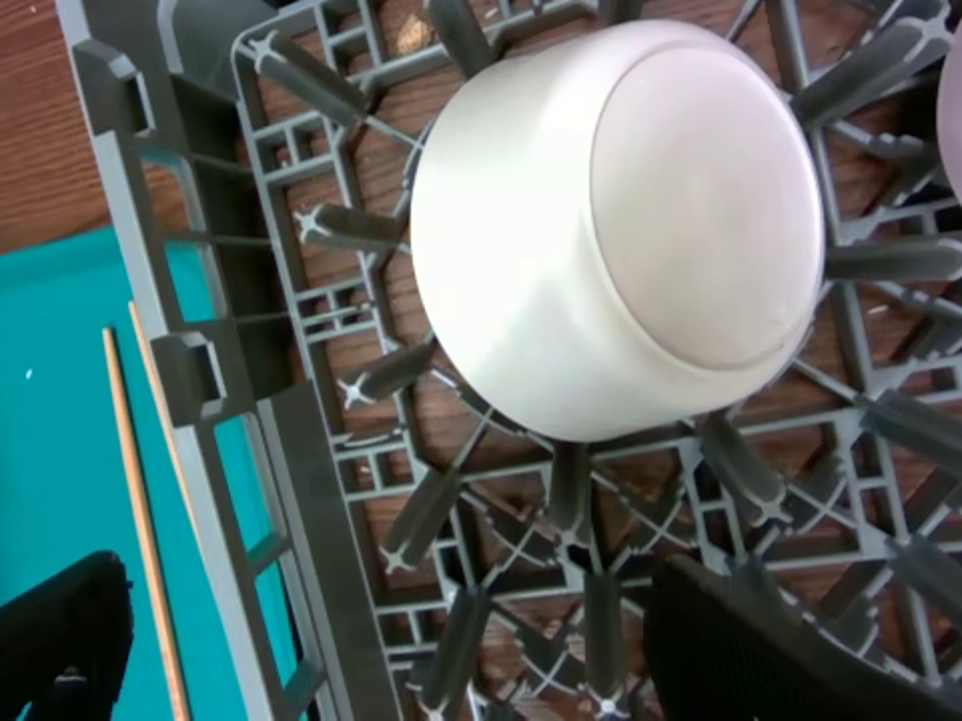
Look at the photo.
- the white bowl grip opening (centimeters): 10
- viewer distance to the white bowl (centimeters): 15
